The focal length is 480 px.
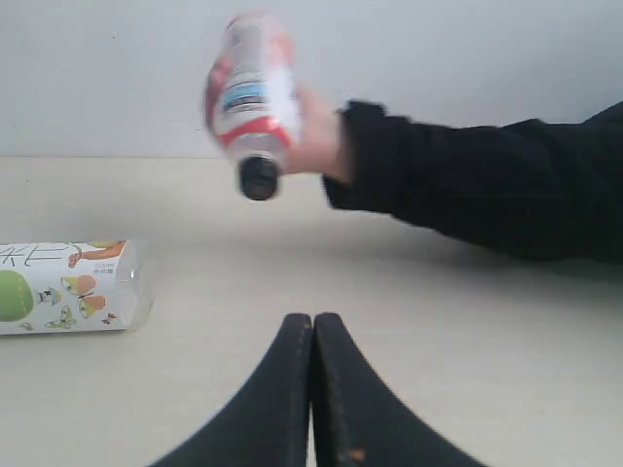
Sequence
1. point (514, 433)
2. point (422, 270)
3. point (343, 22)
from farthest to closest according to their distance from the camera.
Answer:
point (343, 22)
point (422, 270)
point (514, 433)

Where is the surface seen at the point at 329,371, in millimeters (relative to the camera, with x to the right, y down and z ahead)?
(4, 29, 88)

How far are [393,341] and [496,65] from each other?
0.424 metres

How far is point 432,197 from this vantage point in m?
0.376

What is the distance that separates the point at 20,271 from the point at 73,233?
0.146m

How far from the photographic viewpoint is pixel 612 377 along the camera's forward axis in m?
0.351

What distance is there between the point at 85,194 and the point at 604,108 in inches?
27.18

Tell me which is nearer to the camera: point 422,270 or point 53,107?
point 422,270

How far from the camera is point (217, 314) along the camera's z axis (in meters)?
0.399

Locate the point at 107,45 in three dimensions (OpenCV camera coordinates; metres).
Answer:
(-0.244, -0.204, 0.583)

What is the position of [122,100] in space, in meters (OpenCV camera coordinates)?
(-0.242, -0.147, 0.621)

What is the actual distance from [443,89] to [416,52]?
0.211 ft

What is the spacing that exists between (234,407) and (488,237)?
35.2 centimetres

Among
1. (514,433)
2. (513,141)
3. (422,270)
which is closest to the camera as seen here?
(514,433)

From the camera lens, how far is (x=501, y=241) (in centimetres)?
39.3

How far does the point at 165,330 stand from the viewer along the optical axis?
1.257 feet

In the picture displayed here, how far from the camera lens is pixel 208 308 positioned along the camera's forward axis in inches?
15.94

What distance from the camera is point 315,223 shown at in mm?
526

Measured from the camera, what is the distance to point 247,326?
1.272 feet

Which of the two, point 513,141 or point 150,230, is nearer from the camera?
point 513,141

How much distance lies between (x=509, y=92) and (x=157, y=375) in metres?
0.556

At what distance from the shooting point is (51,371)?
34.7 centimetres
